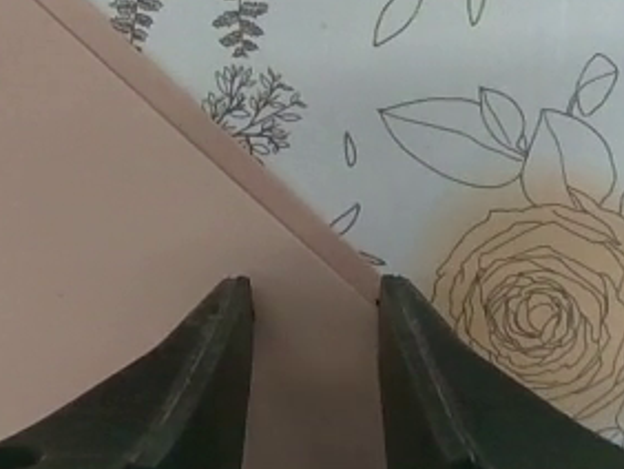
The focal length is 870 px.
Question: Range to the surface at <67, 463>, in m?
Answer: 0.074 m.

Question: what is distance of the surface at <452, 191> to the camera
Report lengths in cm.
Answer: 14.9 cm.

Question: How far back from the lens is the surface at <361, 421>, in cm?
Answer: 15.8 cm.

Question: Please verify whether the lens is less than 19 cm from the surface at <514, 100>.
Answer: Yes.

